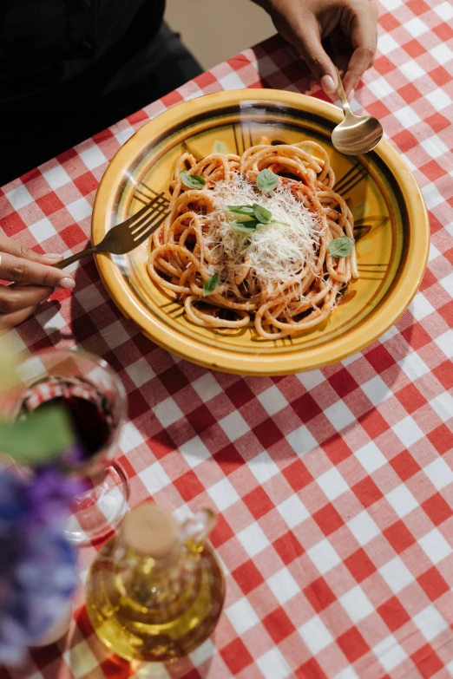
**Question:** Before the grasp: does the spaghetti fit within a 10 in grip aperture? Return a boolean.
**Answer:** true

**Question:** Determine the physical width of the gold fork. I need it in inches. Reply in plain English.
**Answer:** To fit around the gold fork, the fingers should spread 1.0 in.

**Question:** Determine the physical width of the grated parmesan cheese. I need it in inches. Reply in plain English.
**Answer:** The true width of the grated parmesan cheese is 3.9 in.

